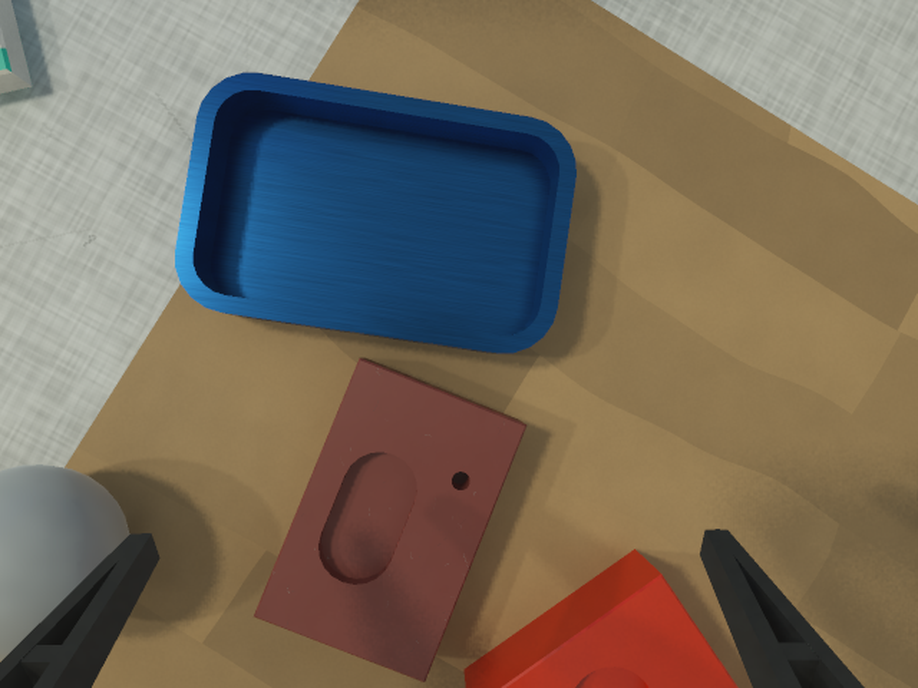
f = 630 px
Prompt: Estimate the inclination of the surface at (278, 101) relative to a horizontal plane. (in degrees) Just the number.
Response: 90

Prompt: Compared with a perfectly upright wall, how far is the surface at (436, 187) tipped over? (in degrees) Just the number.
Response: 90

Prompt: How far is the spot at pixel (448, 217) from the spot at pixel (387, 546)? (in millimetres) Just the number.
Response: 88

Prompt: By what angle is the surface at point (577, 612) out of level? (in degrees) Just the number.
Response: 90

